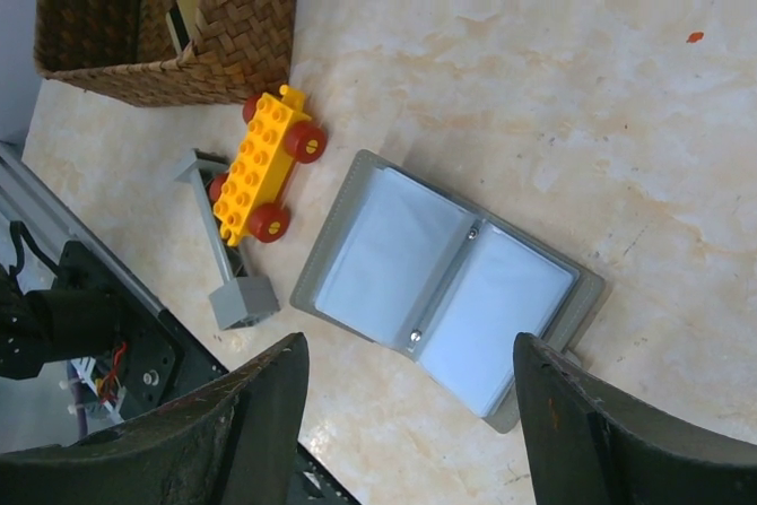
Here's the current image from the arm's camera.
From the image, the width of the red wheel at (305, 140) is estimated at 0.027 metres.
The camera depth at the brown woven tray at (102, 38) is 0.425 metres.
